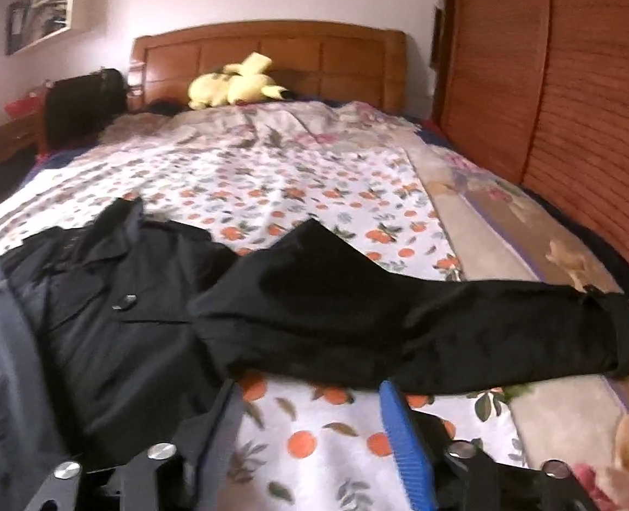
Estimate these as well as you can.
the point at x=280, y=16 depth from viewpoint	149.5 cm
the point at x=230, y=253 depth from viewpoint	39.8 cm
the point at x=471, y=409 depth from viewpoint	22.5 cm
